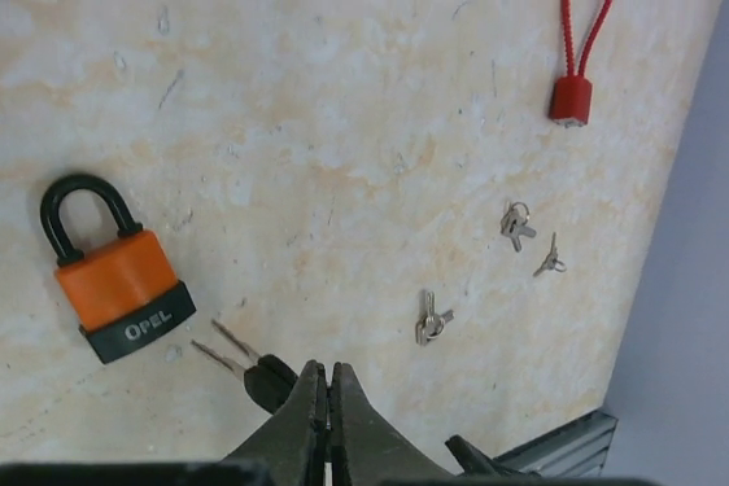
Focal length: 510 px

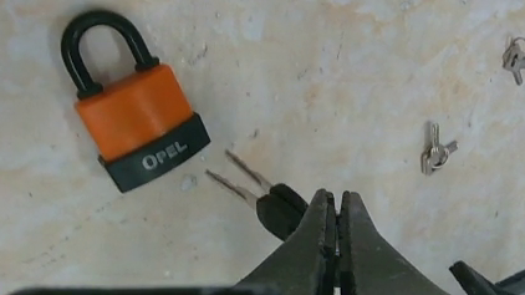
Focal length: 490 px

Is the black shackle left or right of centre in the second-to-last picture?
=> left
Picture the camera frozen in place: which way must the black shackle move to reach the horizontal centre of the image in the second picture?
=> right
